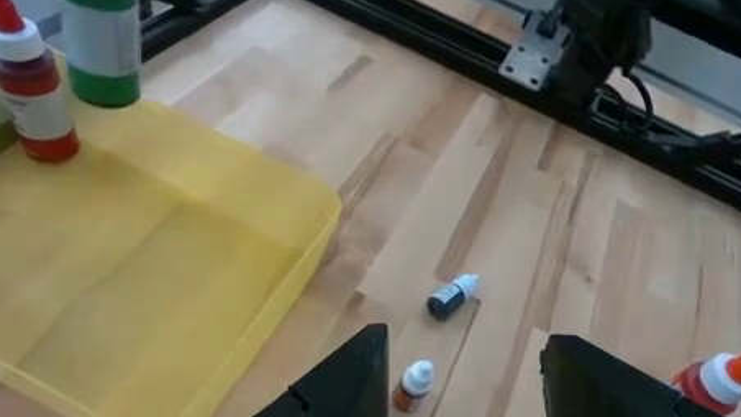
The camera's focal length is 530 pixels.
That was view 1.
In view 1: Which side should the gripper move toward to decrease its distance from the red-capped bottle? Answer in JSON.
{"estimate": "left"}
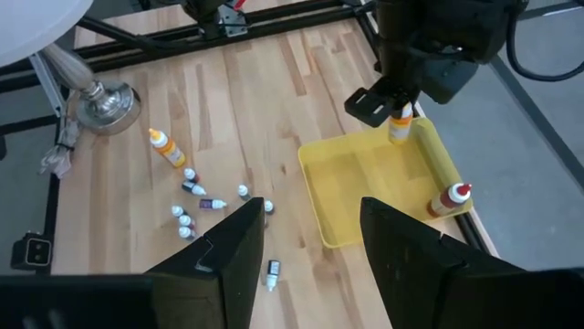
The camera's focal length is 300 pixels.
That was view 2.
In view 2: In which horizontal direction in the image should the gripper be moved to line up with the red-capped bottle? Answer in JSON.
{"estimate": "right"}
